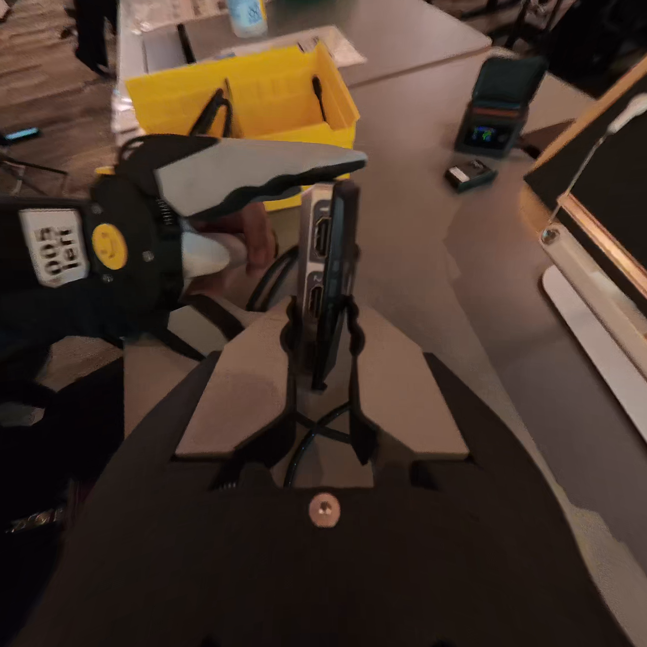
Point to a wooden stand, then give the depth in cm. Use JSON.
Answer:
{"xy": [612, 175], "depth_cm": 18.9}

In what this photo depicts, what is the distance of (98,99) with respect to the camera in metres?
2.307

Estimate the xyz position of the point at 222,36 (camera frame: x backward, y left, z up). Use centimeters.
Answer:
(-68.5, 25.5, 72.5)

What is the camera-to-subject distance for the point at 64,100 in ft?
7.746

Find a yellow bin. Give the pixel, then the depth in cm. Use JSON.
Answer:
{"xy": [245, 87], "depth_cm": 40.1}

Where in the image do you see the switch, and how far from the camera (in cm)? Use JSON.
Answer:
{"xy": [325, 262], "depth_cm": 10.8}

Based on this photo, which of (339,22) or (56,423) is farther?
(339,22)

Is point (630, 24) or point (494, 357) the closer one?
point (494, 357)

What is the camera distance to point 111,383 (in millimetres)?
441

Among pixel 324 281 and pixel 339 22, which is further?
pixel 339 22

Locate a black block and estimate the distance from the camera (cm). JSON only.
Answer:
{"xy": [468, 175], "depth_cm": 36.1}

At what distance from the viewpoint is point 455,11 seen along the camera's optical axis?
2.543 meters

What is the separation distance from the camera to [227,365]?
0.289ft

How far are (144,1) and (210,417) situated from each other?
1.439 metres

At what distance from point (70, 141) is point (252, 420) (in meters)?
3.054

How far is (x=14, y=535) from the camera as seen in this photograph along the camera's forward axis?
282mm

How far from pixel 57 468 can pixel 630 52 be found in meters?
3.535

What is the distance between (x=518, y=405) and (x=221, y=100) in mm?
503

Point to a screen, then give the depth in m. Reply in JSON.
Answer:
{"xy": [490, 132], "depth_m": 0.368}

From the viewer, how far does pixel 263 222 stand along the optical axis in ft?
0.639

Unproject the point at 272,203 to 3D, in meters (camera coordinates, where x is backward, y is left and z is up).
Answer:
(-0.363, 0.068, 0.160)

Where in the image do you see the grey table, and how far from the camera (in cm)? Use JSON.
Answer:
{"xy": [455, 315], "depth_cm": 28.4}

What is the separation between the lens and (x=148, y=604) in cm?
3.9
